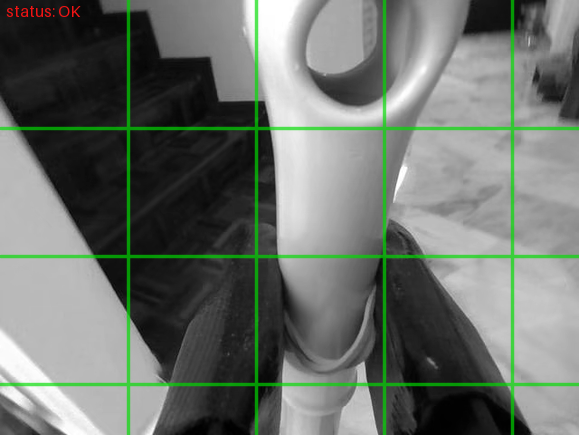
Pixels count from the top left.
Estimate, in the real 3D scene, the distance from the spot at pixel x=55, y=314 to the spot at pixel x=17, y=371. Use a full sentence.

The spot at pixel x=55, y=314 and the spot at pixel x=17, y=371 sit about 193 millimeters from each other.

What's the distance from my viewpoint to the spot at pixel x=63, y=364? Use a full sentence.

The scene depth at the spot at pixel x=63, y=364 is 565 millimeters.

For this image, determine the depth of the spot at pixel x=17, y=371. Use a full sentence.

The spot at pixel x=17, y=371 lies at roughly 633 millimeters from the camera.

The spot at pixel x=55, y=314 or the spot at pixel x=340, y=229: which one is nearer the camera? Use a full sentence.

Comparing the spot at pixel x=55, y=314 and the spot at pixel x=340, y=229, the smaller distance from the camera belongs to the spot at pixel x=340, y=229.

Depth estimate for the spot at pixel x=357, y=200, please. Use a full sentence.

The distance between the camera and the spot at pixel x=357, y=200 comes out to 61 millimeters.

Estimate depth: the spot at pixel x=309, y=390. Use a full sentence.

From the viewpoint of this photo, the spot at pixel x=309, y=390 is 91 millimeters away.

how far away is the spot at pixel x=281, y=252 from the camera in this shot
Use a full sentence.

The z-distance from the camera to the spot at pixel x=281, y=252 is 71 millimeters.

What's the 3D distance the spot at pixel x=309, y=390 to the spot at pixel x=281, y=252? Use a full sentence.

As the crow flies, the spot at pixel x=309, y=390 to the spot at pixel x=281, y=252 is 42 millimeters.

